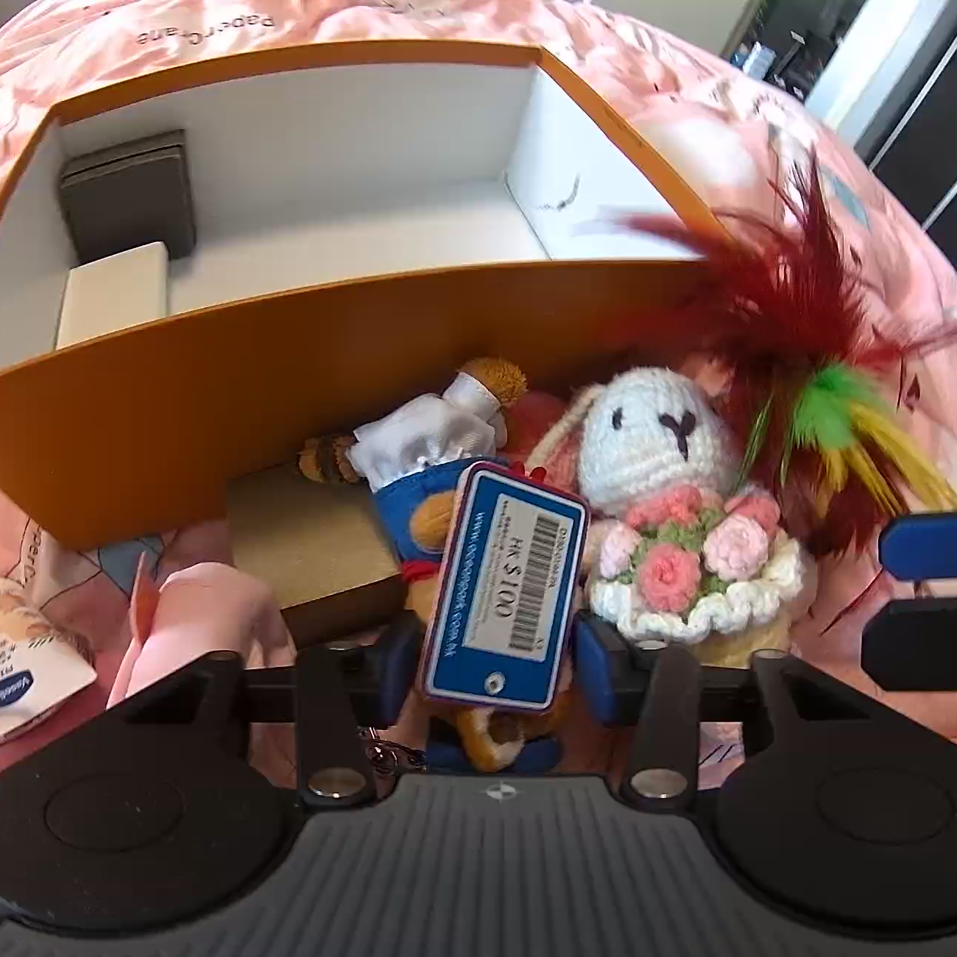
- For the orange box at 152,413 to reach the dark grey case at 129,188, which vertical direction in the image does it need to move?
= up
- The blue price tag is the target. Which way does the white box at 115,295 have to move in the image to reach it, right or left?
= right
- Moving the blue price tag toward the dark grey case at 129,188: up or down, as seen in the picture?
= up
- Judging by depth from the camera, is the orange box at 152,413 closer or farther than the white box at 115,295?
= closer
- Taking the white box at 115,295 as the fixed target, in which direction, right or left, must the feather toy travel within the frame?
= left
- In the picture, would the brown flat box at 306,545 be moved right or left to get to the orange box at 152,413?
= left
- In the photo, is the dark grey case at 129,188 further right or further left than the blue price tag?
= left
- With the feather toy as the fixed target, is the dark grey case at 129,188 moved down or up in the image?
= down
